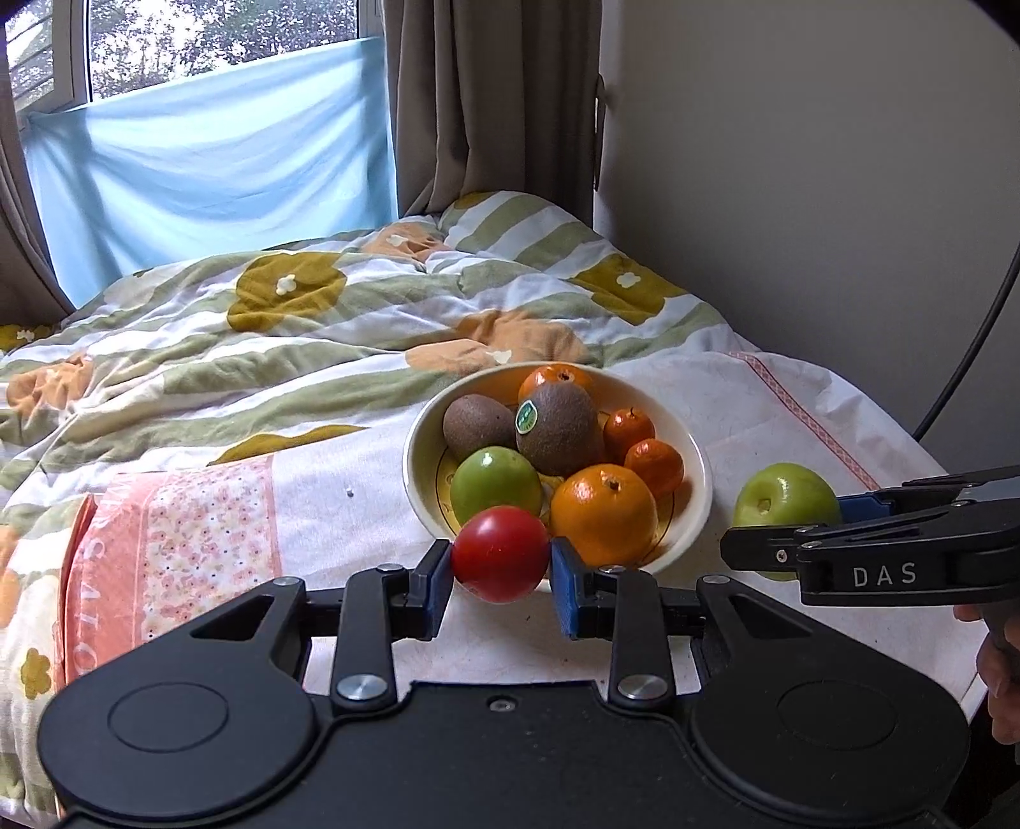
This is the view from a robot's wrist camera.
how wide would u say the tomato at pixel x=501, y=551 is
[a] 0.7 centimeters [b] 1.4 centimeters [c] 2.8 centimeters
Answer:
[c] 2.8 centimeters
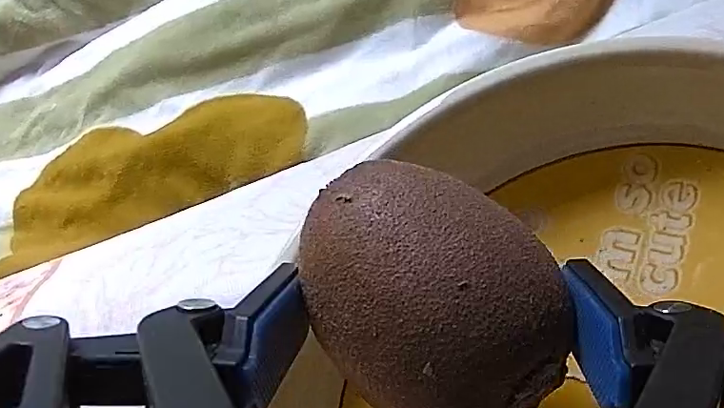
how wide would u say the kiwi at pixel x=438, y=304 is
[a] 2.8 centimeters [b] 6.0 centimeters
Answer:
[b] 6.0 centimeters
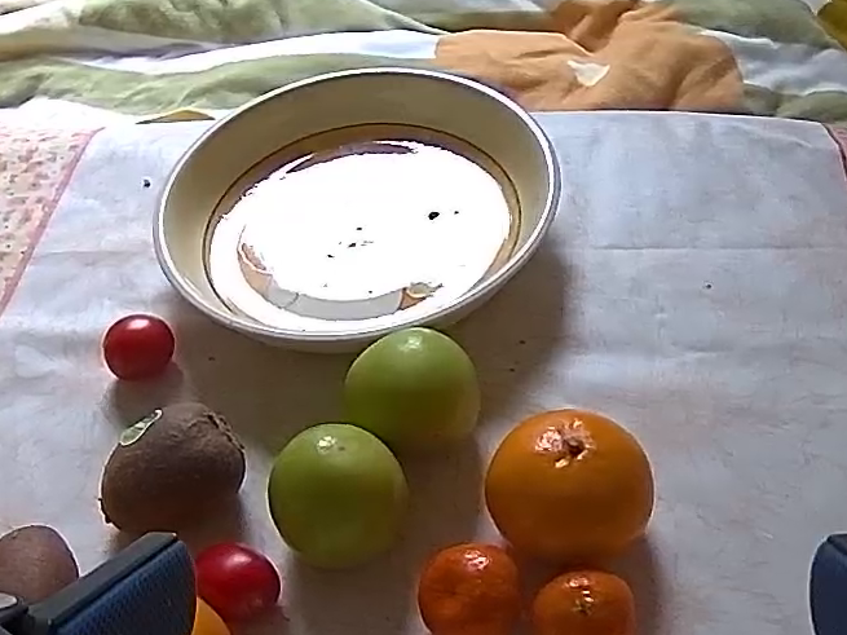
how wide would u say the orange at pixel x=570, y=480 is
[a] 0.7 centimeters [b] 6.2 centimeters [c] 1.5 centimeters [d] 3.1 centimeters
Answer:
[b] 6.2 centimeters
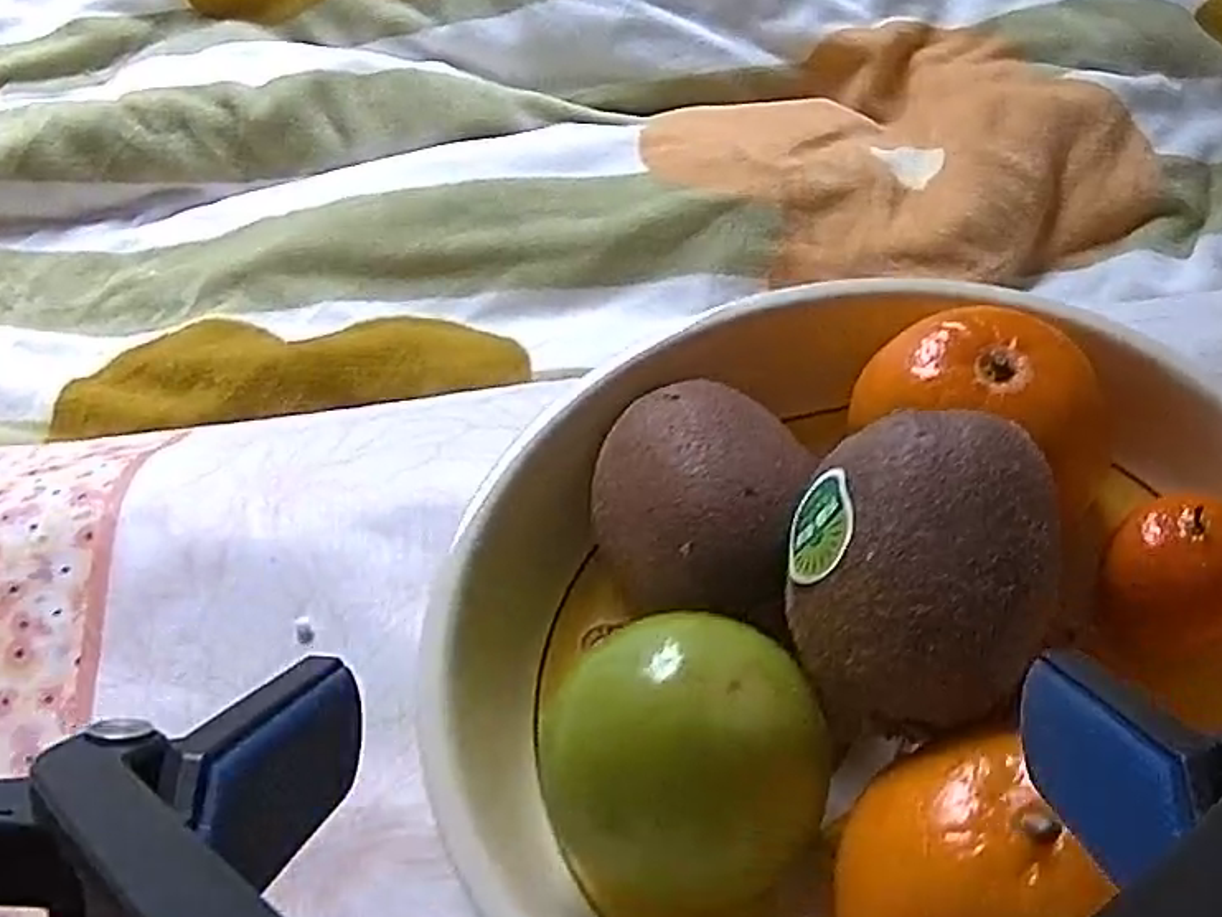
how wide would u say the green apple at pixel x=686, y=743 is
[a] 5.1 centimeters [b] 3.3 centimeters
Answer:
[a] 5.1 centimeters
